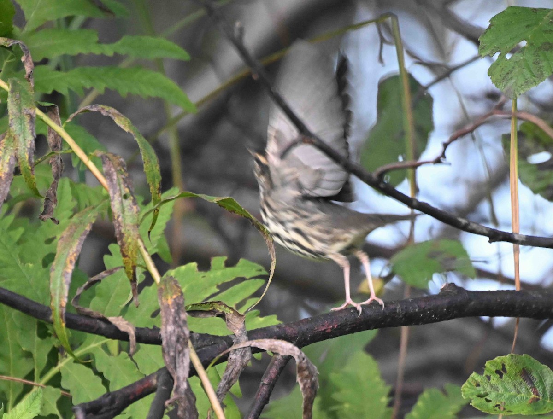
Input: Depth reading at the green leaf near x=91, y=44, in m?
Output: 0.516 m.
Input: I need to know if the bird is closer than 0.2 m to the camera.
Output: Nope.
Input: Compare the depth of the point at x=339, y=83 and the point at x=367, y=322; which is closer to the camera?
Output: The point at x=367, y=322.
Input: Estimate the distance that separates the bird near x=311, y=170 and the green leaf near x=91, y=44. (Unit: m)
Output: 0.137 m.
